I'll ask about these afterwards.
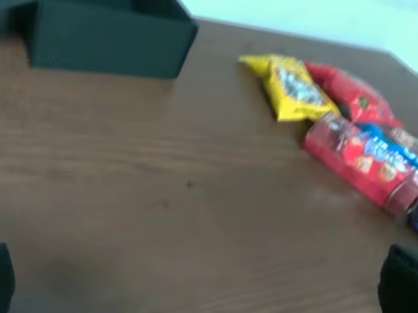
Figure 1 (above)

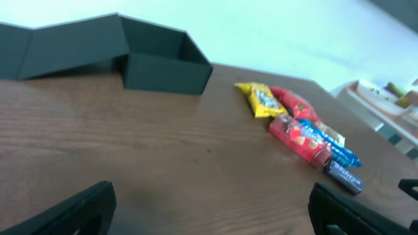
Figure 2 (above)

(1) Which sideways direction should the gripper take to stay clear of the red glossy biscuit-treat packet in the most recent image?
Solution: left
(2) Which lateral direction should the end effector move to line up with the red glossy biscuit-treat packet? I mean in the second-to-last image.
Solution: right
